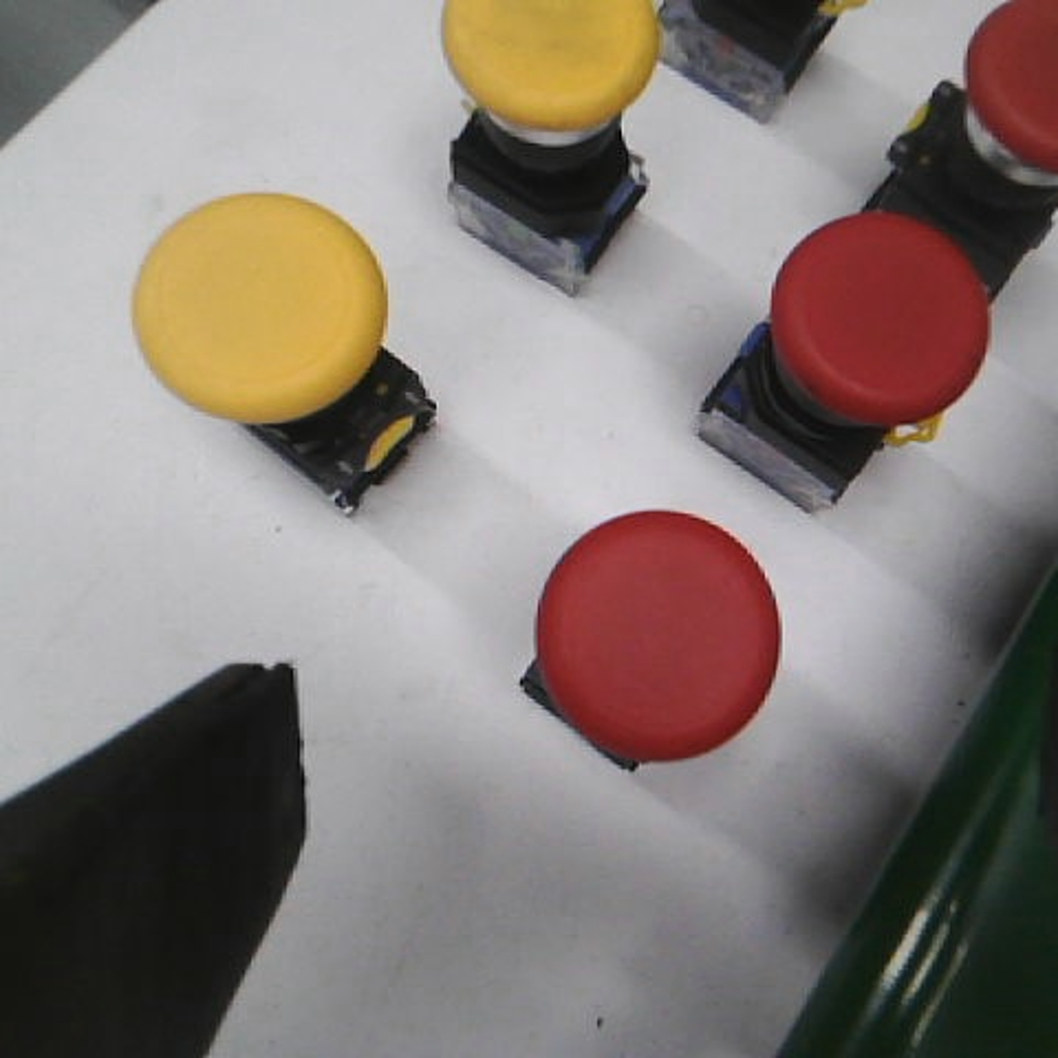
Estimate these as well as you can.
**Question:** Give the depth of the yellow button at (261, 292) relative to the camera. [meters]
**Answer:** Approx. 0.170 meters.

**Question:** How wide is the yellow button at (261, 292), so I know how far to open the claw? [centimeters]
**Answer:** Approx. 3.8 centimeters.

